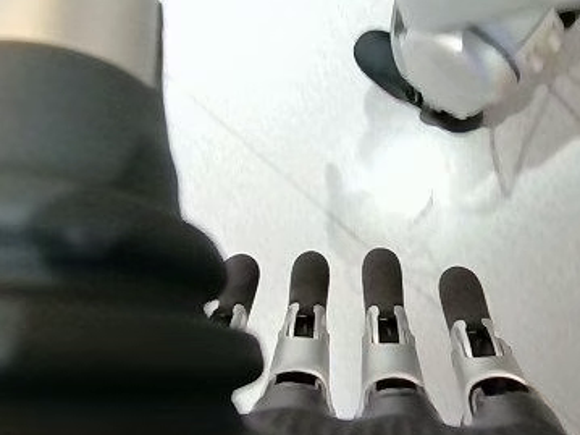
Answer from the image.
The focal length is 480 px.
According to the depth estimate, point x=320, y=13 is 0.625 m from the camera.
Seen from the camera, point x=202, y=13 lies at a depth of 0.651 m.
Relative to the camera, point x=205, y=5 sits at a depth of 0.648 m.
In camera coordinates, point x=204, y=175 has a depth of 0.702 m.
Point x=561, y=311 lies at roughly 0.628 m from the camera.
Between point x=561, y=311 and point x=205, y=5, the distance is 0.634 m.
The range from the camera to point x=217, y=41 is 0.657 m.
